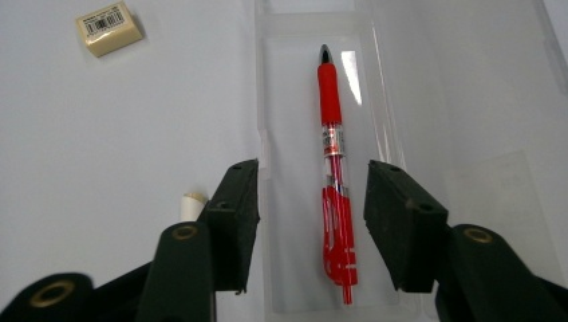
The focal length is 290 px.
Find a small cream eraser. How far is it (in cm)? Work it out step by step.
Position in the image: (107, 28)
Edge pixels: (82, 40), (131, 19)
Size in the image = √((131 − 82)² + (40 − 19)²) = 53 px
True size ≈ 3.2 cm
Depth = focal length × true size / size in the image = 290 × 3.2 / 53 = 17.5 cm
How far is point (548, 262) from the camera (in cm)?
9.4
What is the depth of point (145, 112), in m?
0.178
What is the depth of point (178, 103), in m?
0.180
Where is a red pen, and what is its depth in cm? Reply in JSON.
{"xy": [338, 224], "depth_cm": 15.2}
